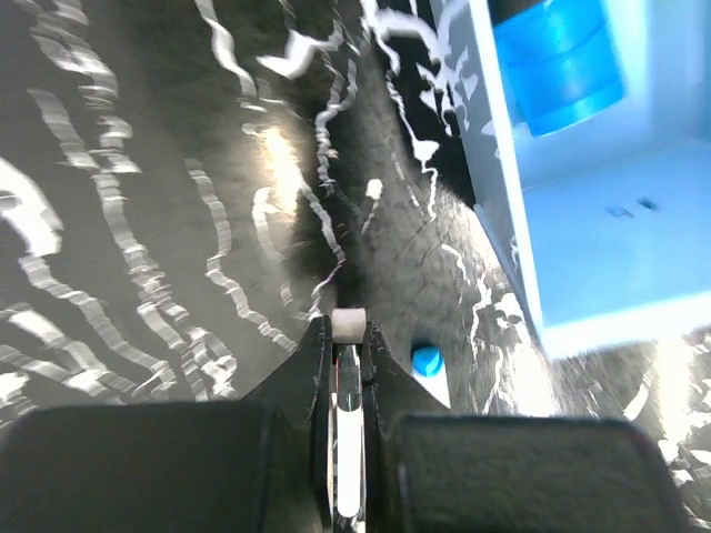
Determine the additional camera distance of point (196, 333) over the containers located at (513, 228).
Around 96 millimetres
From where this photo was taken, how far away is point (619, 114)?
Around 131 millimetres
what is distance of the slim white pen located at (348, 325) to the camera
Around 126 millimetres
For this image, is the camera closer to point (564, 150) or not, when compared with point (612, 380)? Return a boolean.
True
camera to point (50, 169) distance pls
Around 145 millimetres
